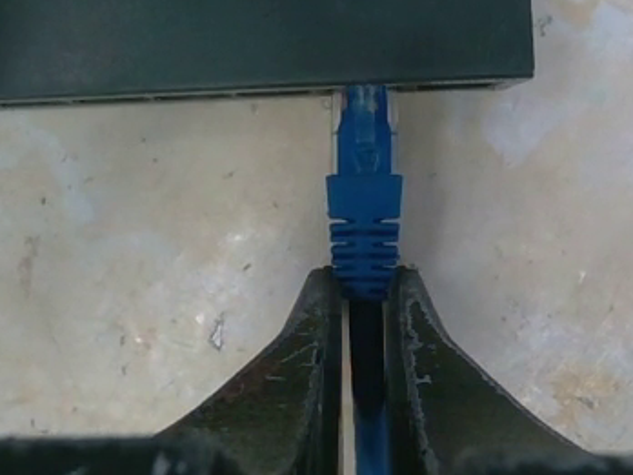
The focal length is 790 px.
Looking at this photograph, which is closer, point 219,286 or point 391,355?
point 391,355

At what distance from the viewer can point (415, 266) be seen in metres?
0.154

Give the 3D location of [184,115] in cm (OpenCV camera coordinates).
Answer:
(-2.5, -2.4, 15.5)

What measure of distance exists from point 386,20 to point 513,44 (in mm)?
22

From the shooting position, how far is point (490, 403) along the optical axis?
8.5 centimetres

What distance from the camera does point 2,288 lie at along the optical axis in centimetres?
16.0

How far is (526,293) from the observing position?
0.502 feet

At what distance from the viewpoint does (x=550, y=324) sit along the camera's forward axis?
0.153 m

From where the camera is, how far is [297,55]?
0.420 feet

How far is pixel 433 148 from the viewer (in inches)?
5.99

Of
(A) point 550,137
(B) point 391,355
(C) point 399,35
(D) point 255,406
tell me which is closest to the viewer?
(D) point 255,406

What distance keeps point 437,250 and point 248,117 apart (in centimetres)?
4.5

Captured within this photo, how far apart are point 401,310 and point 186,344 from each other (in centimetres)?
5.6

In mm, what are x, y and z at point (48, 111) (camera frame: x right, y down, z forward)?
(-52, -25, 156)

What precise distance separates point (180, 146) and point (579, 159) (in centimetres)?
7.8

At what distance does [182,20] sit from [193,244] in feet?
0.152

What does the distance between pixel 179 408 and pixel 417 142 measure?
0.228ft

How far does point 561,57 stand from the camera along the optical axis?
149mm

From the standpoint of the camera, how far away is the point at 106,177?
6.17 inches

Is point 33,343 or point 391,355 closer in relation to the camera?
point 391,355

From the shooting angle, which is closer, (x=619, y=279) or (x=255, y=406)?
(x=255, y=406)

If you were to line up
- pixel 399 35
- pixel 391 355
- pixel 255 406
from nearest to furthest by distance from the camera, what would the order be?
1. pixel 255 406
2. pixel 391 355
3. pixel 399 35

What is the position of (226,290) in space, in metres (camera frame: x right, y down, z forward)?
(-0.017, 0.010, 0.157)
